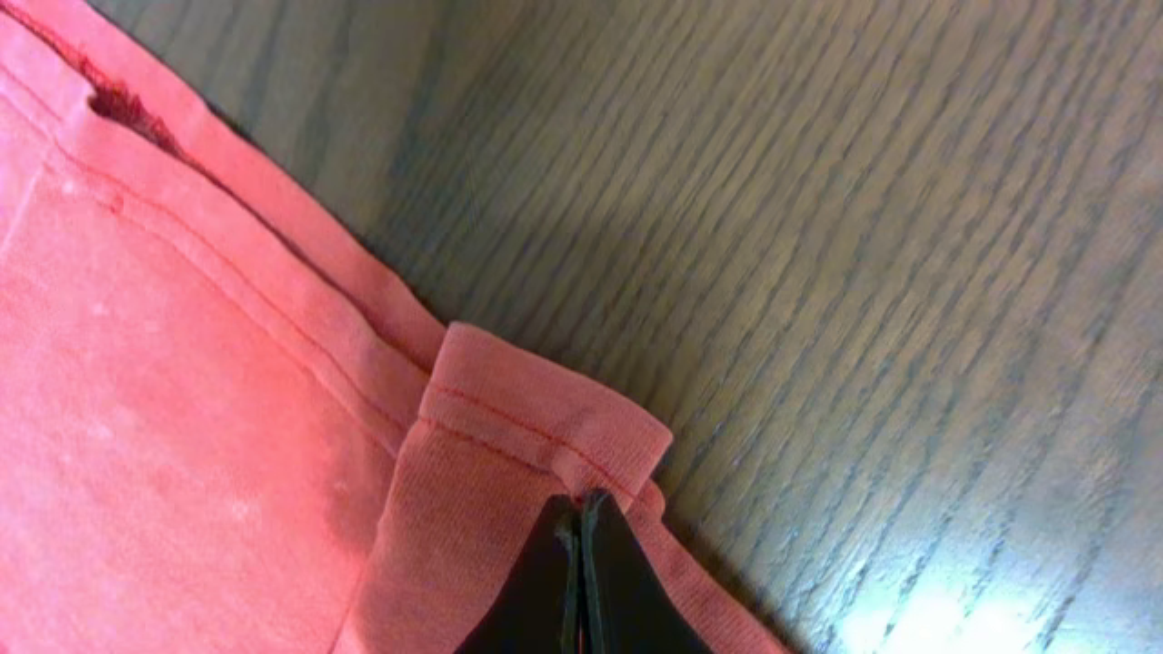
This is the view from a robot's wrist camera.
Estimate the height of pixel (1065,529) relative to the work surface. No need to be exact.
0 cm
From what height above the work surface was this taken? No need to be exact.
12 cm
